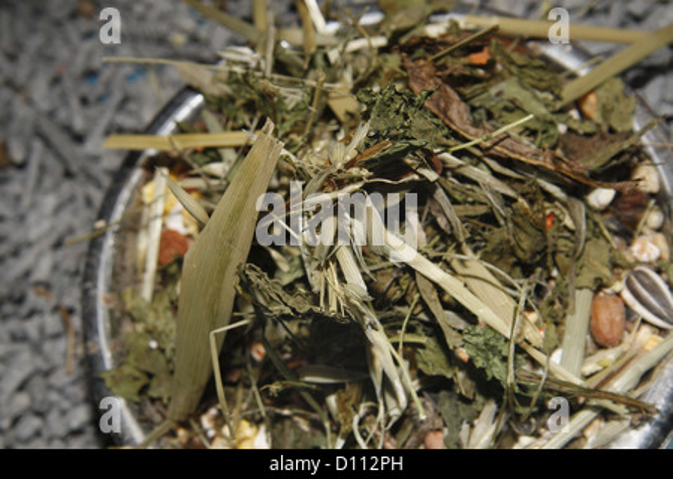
### Quick check: how far is the point at <228, 207> from the brown seed located at <607, 319>? Give it in cm. No need to be exact.
9

### Quick check: how far is the point at <313, 216> from the point at <183, 232>? Give it in cm. No need to be exact.
5

### What's the distance from my viewpoint to the brown seed located at <607, 319>? Give it in cm. No need to be exact.
20

### Quick one: depth of the point at <183, 232>? Give it in cm. No need to be exact.
22

### What depth does the camera see the point at <313, 216> at? Give it in cm. No need to be exact.
19

